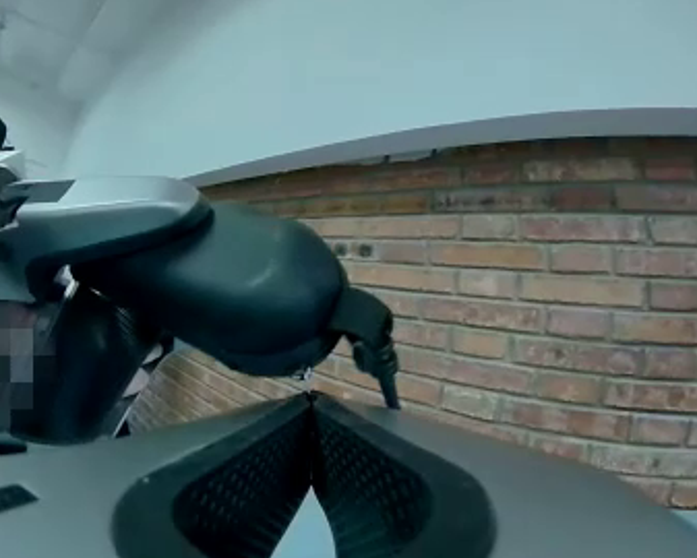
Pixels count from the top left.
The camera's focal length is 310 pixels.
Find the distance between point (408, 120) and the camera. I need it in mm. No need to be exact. 612 mm.
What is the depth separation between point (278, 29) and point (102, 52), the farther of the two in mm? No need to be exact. 1137 mm.
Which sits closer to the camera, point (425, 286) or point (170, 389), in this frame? Point (425, 286).
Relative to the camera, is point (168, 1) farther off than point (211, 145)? Yes.
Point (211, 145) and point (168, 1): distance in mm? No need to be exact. 1905 mm.
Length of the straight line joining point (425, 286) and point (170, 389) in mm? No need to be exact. 1215 mm.
